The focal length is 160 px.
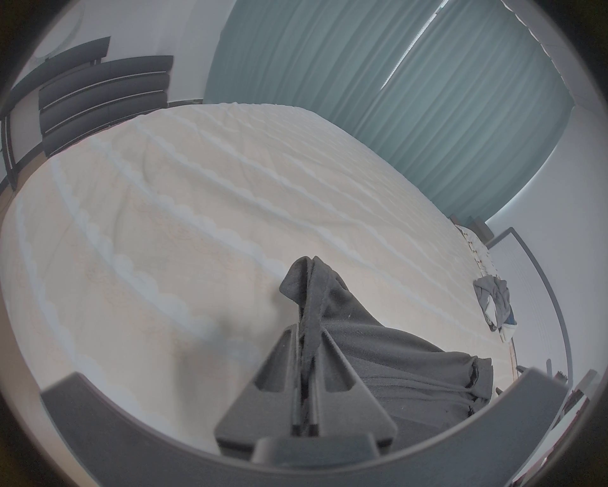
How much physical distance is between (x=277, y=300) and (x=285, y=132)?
447 millimetres

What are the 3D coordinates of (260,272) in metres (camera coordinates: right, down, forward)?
(-0.039, 0.027, 0.144)

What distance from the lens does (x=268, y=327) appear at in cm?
12.1

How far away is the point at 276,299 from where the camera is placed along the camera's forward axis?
13.8 centimetres

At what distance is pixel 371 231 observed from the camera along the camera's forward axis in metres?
0.278

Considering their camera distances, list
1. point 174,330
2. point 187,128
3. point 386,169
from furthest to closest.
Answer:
point 386,169
point 187,128
point 174,330

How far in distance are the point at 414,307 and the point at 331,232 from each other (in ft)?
0.587

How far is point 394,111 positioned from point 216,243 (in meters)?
1.601

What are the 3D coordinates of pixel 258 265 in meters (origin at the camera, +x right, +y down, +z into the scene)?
(-0.041, 0.021, 0.147)

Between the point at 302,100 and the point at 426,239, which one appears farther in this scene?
the point at 302,100

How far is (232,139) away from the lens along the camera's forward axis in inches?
10.23

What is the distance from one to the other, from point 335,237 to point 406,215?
0.375 m

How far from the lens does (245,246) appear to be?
0.497 feet

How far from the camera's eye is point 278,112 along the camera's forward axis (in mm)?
547

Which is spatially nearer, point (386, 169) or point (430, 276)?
point (430, 276)

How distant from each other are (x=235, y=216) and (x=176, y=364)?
0.140m

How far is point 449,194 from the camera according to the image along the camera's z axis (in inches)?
48.30

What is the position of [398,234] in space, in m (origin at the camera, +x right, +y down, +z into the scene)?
(0.212, -0.019, 0.333)

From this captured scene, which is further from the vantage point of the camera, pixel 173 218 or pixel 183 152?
pixel 183 152

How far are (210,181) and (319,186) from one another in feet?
0.613

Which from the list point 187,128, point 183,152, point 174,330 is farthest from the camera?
point 187,128

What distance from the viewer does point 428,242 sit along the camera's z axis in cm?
42.1

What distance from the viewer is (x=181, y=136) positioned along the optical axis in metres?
0.197
